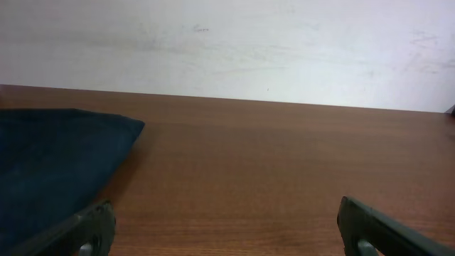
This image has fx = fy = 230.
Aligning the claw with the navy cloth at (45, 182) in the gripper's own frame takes 207 mm left and 97 mm down.
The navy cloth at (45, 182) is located 265 mm from the end effector's fingertips.
